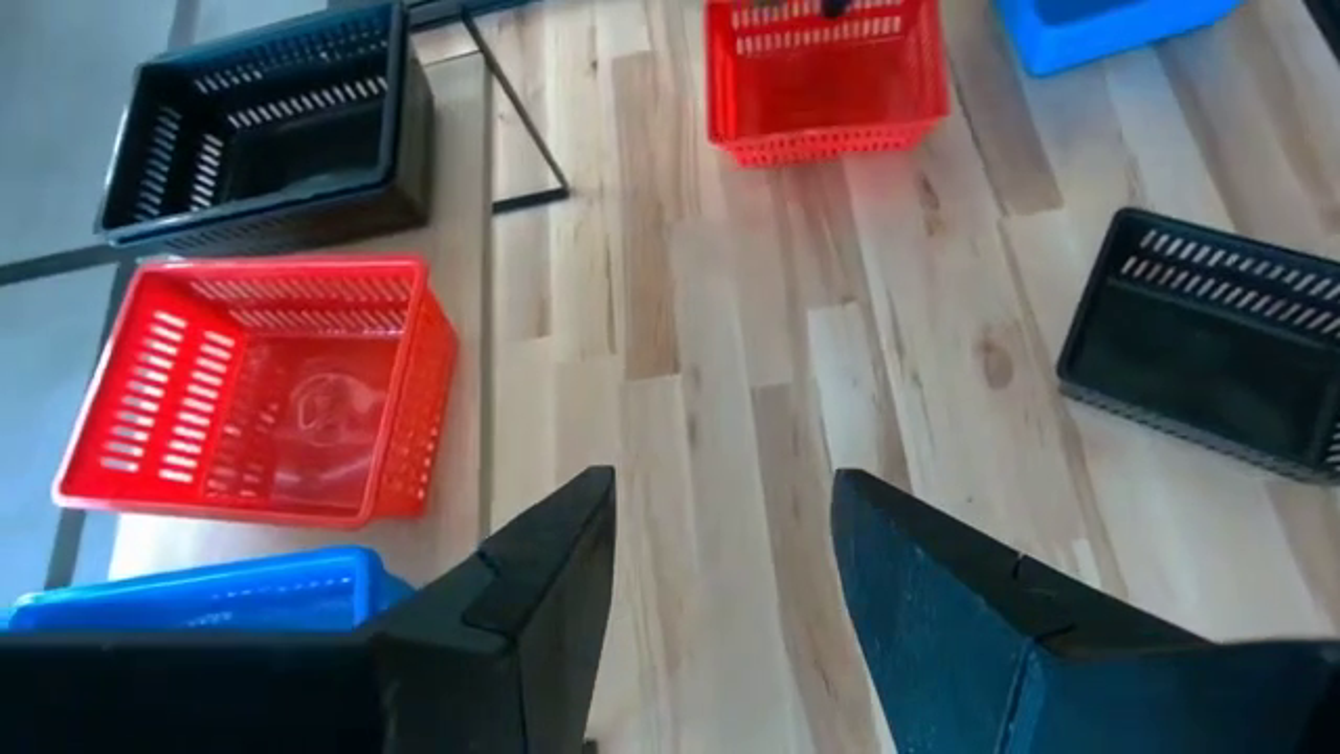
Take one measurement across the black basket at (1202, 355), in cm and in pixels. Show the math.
Real size ≈ 11.0 cm
Edge pixels: (1192, 439), (1257, 244)
Apparent size = √((1257 - 1192)² + (439 - 244)²) = 206 px
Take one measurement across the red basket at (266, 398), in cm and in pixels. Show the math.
Real size ≈ 15.3 cm
Edge pixels: (98, 370), (444, 399)
Apparent size = √((444 - 98)² + (399 - 370)²) = 347 px
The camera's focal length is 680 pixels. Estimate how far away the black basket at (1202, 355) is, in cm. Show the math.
Depth = focal length × real size / apparent size = 680 × 11.0 / 206 = 36.3 cm
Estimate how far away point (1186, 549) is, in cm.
36.7
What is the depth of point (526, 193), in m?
0.541
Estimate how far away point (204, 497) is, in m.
0.324
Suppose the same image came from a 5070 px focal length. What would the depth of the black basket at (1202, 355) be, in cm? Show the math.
Depth = focal length × real size / apparent size = 5070 × 11.0 / 206 = 270.7 cm
